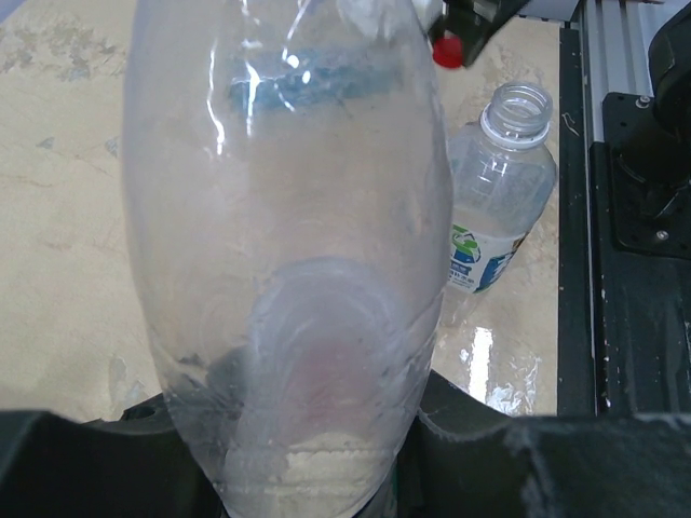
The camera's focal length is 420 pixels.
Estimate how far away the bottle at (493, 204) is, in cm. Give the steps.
Physical span ~ 4.6 cm
Opposite edges: (453, 203), (544, 206)
Span in pixels = sqrt((544 - 453)**2 + (206 - 203)**2) = 91 px
Distance from the camera = focal length * physical span / span in pixels = 420 * 4.6 / 91 = 21.2 cm
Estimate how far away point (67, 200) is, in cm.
40.2
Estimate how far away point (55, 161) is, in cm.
42.6
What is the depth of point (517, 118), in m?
0.188
